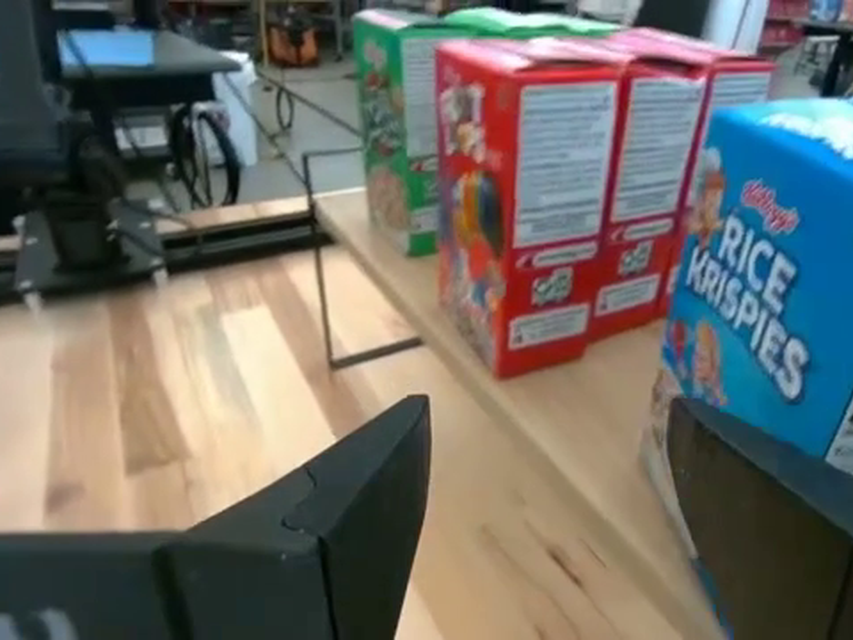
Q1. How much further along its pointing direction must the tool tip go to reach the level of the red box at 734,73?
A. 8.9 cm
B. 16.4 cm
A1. B

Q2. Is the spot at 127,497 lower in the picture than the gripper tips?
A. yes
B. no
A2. A

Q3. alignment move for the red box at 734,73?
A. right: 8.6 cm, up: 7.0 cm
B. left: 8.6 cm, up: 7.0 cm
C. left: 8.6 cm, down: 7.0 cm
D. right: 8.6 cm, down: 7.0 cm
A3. A

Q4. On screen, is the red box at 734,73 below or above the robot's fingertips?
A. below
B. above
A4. B

